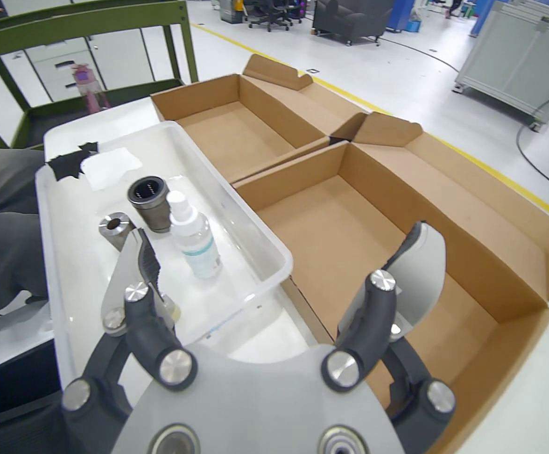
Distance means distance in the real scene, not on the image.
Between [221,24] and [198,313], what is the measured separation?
478.6cm

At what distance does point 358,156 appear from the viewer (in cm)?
35.9

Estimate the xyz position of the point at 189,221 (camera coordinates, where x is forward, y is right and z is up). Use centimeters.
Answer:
(20.7, -8.1, 0.5)

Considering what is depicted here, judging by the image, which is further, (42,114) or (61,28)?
(42,114)

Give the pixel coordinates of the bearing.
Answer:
(149, 201)

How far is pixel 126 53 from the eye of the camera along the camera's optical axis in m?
1.46

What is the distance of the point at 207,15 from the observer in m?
3.88

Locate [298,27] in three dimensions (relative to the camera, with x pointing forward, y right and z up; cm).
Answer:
(355.3, 40.8, 342.9)

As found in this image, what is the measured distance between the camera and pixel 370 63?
2608 mm

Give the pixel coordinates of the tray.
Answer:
[258, 229]

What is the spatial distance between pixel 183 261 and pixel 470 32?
7649mm

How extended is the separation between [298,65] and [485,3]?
5804 millimetres

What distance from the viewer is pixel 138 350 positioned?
67 millimetres

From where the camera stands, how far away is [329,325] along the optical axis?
10.54 inches

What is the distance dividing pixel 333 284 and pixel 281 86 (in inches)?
21.59

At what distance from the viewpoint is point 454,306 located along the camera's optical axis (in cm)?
28.5

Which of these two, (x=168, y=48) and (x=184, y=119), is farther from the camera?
(x=168, y=48)

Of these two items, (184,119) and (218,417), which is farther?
(184,119)

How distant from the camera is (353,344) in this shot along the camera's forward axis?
70 mm
